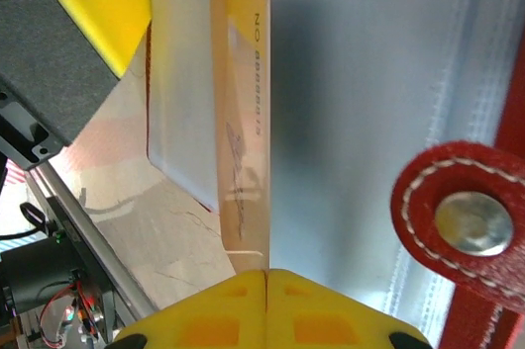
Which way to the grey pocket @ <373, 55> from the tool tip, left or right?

right

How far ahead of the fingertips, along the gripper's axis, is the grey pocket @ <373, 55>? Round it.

2 centimeters

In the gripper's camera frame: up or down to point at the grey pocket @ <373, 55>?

up

